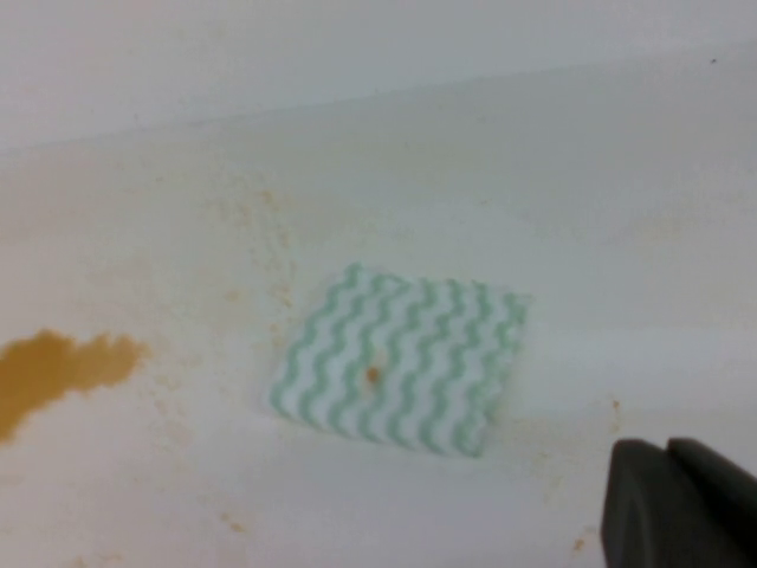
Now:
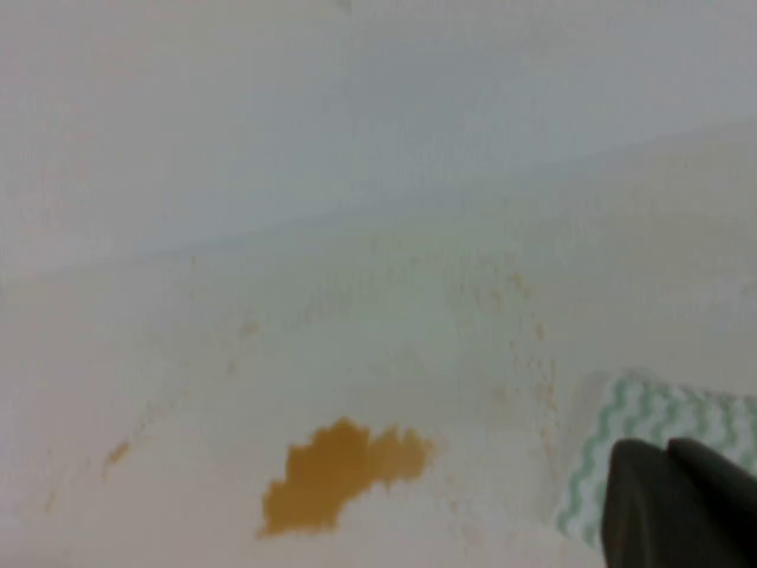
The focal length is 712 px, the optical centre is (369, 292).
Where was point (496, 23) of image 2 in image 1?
out of view
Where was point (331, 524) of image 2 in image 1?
[8, 438]
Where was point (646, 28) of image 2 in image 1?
out of view
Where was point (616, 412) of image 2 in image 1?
[346, 290]
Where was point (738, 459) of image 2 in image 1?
[464, 327]
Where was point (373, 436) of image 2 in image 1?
[77, 344]
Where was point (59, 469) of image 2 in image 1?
out of view
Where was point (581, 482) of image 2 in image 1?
[305, 365]
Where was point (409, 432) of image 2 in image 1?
[122, 337]
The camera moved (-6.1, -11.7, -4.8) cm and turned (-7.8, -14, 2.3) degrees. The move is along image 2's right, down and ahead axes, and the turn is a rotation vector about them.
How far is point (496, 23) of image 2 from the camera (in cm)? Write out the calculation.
Match in image 1: out of view, so can't triangulate
Estimated depth: about 49.0 cm
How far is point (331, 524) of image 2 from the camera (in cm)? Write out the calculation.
Match in image 1: (8, 438)
Lens distortion: small
With the camera's turn undone = (8, 438) rotated by (7.8, 14, -2.3) degrees = (214, 340)
Disparity in y = 340 - 524 = -184 px
Pixels from centre = 340 - 292 = 48 px
Depth = (focal length * move down - pixels from centre * move ahead) / disparity = (712 * (-11.7) - 48 * (-4.8)) / (-184) = (-8330.4 - (-230.4)) / (-184) = -8100 / (-184) = 44.0 cm
